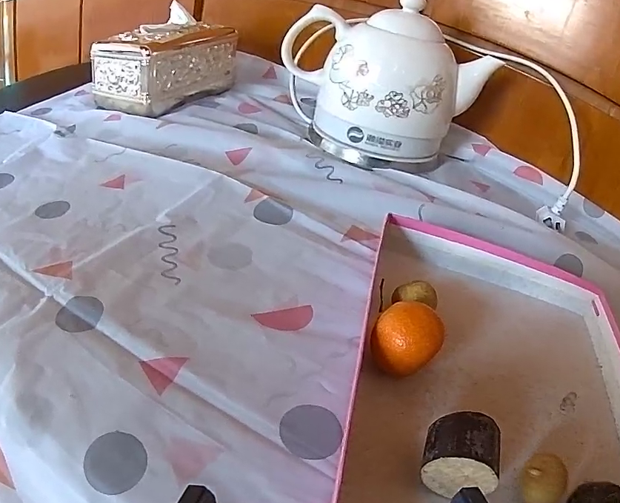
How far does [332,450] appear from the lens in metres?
0.196

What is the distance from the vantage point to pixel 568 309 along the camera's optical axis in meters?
0.325

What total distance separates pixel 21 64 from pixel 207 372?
1.319 m

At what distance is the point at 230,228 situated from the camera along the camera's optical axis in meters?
0.336

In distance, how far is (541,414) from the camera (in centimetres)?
23.3

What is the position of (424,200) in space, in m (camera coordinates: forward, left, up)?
(0.406, -0.102, 0.049)

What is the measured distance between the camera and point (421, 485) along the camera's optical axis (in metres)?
0.185

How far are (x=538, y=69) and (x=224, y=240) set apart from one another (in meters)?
0.396

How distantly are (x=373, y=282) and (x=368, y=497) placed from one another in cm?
12.1

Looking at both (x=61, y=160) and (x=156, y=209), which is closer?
(x=156, y=209)

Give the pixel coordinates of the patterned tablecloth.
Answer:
(76,273)

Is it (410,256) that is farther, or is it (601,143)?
(601,143)

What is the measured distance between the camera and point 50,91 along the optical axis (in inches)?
23.95

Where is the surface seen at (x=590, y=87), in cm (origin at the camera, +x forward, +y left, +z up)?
(45.3, -32.4, 22.2)

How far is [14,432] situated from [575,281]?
39.1cm

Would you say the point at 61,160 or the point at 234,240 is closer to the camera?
the point at 234,240

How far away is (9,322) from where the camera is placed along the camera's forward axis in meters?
0.229

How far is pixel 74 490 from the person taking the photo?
0.532 ft
